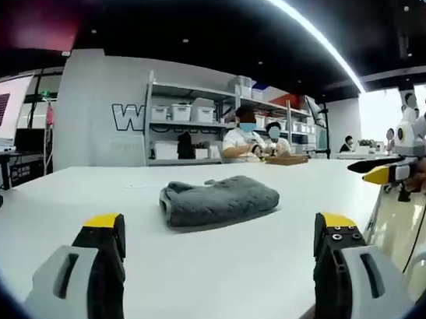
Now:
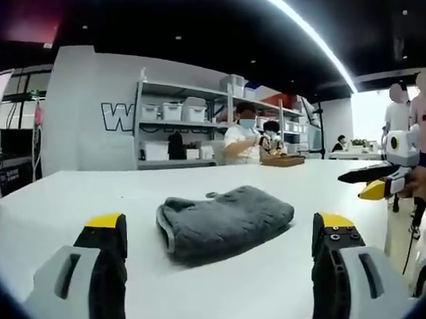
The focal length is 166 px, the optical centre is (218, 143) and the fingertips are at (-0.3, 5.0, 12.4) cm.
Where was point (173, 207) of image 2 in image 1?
[174, 189]
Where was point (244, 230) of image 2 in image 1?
[230, 206]
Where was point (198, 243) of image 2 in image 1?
[191, 212]
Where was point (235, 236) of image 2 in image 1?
[222, 211]
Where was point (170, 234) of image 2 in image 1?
[168, 204]
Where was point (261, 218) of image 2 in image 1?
[246, 198]
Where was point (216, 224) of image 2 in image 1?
[206, 200]
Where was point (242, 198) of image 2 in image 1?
[235, 185]
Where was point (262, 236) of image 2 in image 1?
[246, 213]
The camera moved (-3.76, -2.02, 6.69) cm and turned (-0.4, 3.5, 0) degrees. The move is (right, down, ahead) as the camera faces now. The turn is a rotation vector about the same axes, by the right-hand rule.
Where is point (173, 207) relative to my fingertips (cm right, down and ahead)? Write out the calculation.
In image 1: (174, 189)
Lens distortion: too large to triangulate
Depth by eye ≈ 31.1 cm
Right of the camera ≈ -9.1 cm
Down from the camera ≈ 13.0 cm
From the fingertips = (right, down, depth) - fingertips = (-9.1, 13.0, 31.1) - (-0.3, 5.0, 12.4) = (-8.8, 8.0, 18.7) cm
Between the fingers? no
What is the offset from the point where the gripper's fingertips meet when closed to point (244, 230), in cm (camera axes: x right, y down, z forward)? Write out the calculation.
In image 1: (230, 206)
Lens distortion: too large to triangulate
Depth by eye ≈ 23.7 cm
Right of the camera ≈ 4.3 cm
Down from the camera ≈ 13.9 cm
From the fingertips = (right, down, depth) - fingertips = (4.3, 13.9, 23.7) - (-0.3, 5.0, 12.4) = (4.6, 8.9, 11.3) cm
Between the fingers? no
